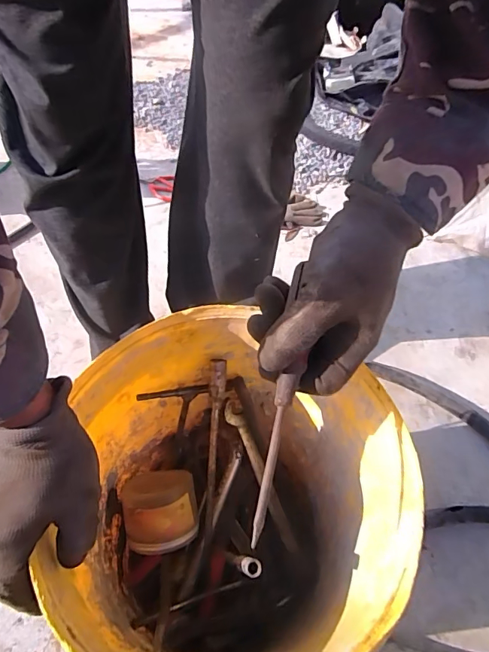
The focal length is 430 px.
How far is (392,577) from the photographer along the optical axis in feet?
1.037

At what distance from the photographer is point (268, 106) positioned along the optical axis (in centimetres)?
43.4

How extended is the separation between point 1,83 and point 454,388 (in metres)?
0.849

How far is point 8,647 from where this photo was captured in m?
0.538

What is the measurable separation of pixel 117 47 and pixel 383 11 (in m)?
1.502

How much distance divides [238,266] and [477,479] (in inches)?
21.04

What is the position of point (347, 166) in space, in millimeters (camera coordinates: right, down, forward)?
(294, -459, 1269)

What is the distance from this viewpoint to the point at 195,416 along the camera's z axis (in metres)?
0.573

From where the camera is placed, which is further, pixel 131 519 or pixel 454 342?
pixel 454 342

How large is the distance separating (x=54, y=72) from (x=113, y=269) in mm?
254

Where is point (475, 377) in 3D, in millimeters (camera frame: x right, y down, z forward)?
(439, 99, 841)

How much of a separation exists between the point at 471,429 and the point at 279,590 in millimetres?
437

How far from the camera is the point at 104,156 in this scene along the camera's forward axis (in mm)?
528

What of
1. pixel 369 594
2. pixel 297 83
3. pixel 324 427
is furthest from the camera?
pixel 324 427

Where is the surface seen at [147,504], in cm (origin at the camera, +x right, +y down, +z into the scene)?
(-10.5, 19.4, 46.4)

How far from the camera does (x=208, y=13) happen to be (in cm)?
41.6

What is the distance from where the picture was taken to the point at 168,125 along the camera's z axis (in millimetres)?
1346

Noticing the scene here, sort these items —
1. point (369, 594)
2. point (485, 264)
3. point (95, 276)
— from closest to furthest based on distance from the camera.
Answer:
point (369, 594) < point (95, 276) < point (485, 264)

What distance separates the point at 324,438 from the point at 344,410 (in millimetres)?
76

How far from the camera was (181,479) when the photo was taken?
0.488 metres

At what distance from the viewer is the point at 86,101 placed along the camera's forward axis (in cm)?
46.9

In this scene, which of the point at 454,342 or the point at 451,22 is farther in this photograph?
the point at 454,342

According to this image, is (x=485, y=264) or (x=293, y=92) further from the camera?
(x=485, y=264)
